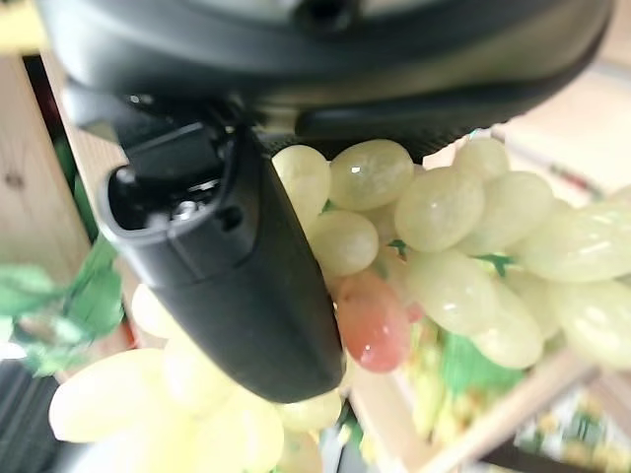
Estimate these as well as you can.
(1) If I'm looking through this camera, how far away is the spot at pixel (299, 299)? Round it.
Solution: approx. 0.06 m
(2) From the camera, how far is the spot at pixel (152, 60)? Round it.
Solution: approx. 0.04 m
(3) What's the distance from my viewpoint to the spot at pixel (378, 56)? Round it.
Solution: approx. 0.04 m
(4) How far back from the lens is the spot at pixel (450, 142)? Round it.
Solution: approx. 0.08 m
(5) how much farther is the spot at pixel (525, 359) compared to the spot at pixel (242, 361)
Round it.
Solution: approx. 0.03 m
